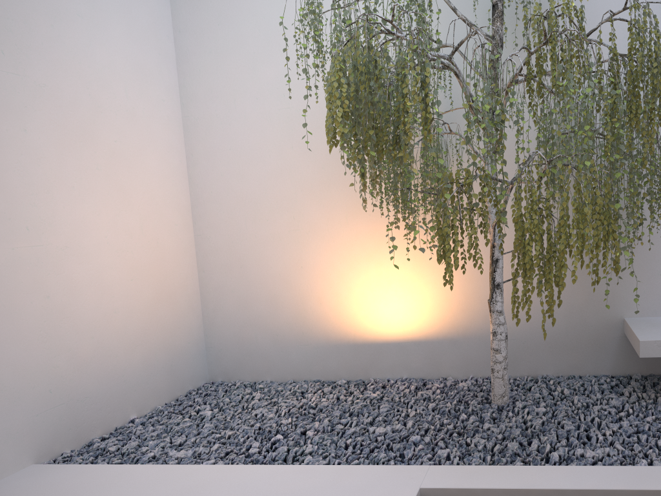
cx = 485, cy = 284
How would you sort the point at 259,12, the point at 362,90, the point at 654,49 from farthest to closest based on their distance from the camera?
the point at 259,12, the point at 654,49, the point at 362,90

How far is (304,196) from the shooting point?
13.1 ft

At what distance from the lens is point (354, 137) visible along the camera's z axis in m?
2.43

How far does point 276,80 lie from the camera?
3910mm

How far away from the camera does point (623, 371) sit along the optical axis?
3883mm

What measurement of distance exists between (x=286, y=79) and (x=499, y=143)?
224 cm

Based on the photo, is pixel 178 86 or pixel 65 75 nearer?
pixel 65 75

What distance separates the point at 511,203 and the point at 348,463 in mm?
2026

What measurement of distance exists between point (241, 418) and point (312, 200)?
159cm

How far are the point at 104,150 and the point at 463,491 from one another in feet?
9.86

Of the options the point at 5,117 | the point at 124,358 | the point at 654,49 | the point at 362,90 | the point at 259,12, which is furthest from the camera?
the point at 259,12

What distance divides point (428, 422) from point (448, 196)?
1.44 metres

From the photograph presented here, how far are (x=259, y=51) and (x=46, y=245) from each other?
190 cm

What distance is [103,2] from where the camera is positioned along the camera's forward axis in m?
3.34

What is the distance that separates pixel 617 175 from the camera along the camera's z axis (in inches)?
94.6

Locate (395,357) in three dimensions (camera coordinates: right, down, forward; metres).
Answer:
(-0.65, 0.55, 4.08)

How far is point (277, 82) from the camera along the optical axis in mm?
3912

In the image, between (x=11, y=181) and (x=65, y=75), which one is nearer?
(x=11, y=181)

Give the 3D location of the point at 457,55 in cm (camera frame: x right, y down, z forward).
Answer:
(-20, -158, 374)

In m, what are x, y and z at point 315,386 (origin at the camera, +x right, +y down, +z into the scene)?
(-1.23, 0.75, 4.01)

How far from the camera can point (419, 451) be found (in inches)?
110

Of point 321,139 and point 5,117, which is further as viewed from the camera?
point 321,139

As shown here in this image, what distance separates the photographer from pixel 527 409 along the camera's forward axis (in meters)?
3.27
